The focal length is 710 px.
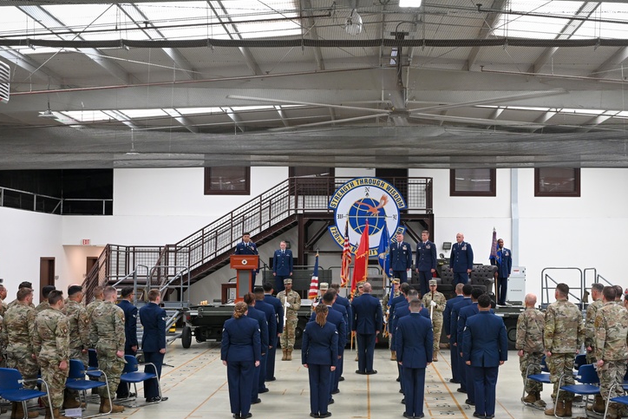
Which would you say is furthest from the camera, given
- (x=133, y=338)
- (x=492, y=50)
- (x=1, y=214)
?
(x=1, y=214)

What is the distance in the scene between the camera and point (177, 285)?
21.7m

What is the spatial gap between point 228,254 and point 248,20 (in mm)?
11457

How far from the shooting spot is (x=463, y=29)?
13.5 meters

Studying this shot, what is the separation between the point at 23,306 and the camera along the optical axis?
9.49 meters

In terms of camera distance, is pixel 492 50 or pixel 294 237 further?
pixel 294 237

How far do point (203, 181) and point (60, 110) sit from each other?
11334mm

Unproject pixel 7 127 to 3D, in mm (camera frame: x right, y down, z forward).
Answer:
(-4837, -1287, 11550)

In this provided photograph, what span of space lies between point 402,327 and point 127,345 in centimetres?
442

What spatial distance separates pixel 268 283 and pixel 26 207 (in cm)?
911

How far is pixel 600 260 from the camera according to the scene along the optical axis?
24359 mm

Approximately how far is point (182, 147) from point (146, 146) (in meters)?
0.60

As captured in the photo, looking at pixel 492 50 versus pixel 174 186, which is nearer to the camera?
pixel 492 50

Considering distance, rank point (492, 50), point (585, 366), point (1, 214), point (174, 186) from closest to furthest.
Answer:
point (585, 366) < point (492, 50) < point (1, 214) < point (174, 186)

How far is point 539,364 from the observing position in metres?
10.1

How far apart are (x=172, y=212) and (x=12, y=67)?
38.3 ft

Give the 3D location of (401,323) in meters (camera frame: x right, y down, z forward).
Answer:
(1.18, 1.53, 9.46)

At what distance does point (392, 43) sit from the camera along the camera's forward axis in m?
10.3

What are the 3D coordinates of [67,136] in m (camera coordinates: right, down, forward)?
(-4.00, -1.18, 11.79)

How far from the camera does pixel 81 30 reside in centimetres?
1206

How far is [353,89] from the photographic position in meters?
14.7

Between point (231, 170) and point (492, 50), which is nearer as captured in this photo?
point (492, 50)

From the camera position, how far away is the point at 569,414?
9.38 metres
